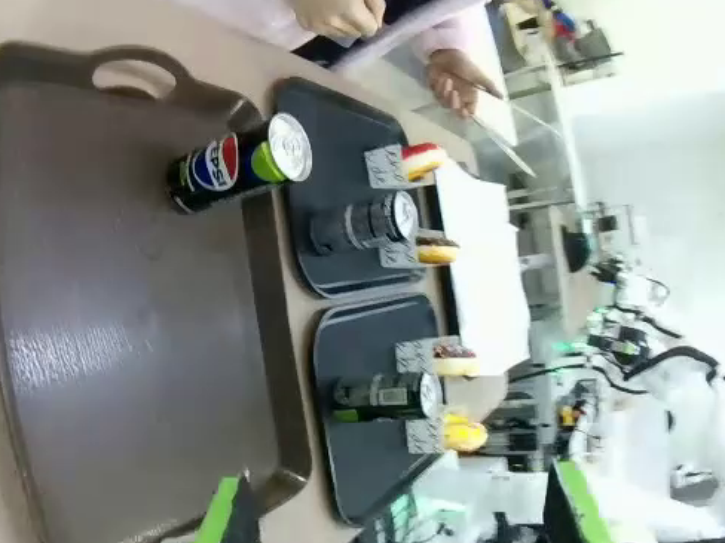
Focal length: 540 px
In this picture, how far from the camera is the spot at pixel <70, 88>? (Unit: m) 0.353
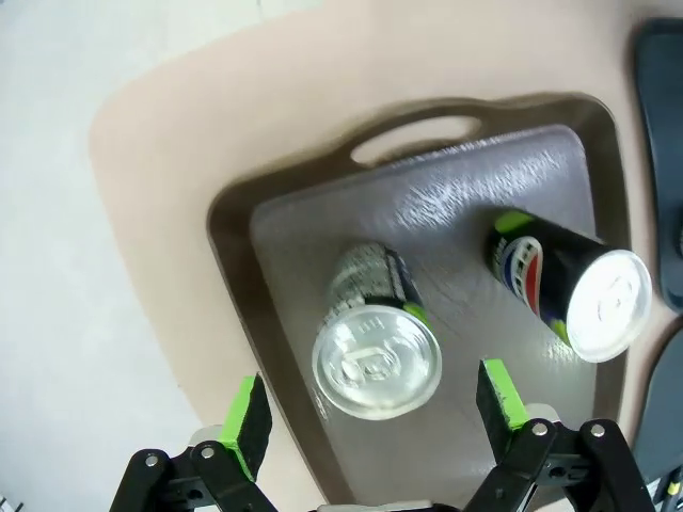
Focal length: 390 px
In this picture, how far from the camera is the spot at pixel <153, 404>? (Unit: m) 0.314
